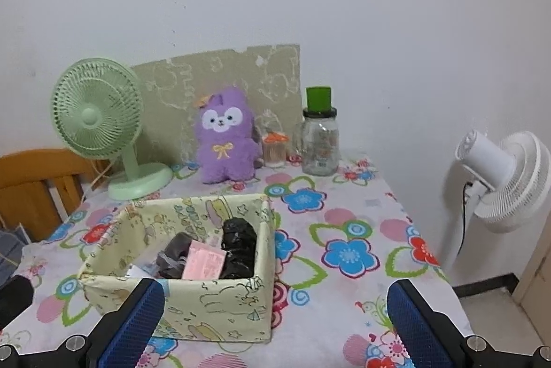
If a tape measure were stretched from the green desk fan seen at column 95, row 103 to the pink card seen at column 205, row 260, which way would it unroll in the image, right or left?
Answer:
Right.
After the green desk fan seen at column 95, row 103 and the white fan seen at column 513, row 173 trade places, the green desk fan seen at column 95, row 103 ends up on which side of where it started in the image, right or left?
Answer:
Right.
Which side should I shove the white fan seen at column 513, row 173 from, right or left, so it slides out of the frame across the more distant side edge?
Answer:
Right.
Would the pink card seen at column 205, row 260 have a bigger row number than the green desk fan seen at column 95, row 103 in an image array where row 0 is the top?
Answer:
Yes.
